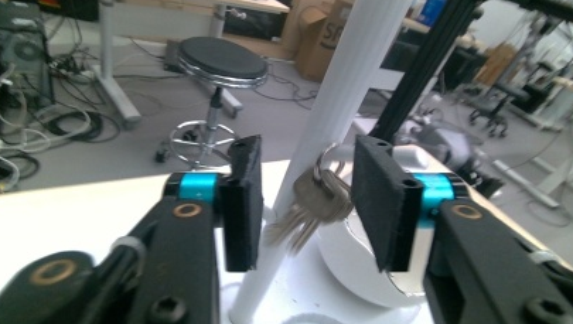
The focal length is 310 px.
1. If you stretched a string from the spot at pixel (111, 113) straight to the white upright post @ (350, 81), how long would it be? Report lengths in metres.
1.57
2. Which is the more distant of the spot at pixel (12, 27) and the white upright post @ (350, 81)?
spot at pixel (12, 27)
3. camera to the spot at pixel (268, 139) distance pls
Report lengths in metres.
1.70
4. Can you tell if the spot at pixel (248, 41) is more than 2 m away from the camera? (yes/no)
yes
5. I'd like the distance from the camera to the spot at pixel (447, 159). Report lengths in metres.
1.84
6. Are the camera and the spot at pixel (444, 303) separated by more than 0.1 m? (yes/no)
no
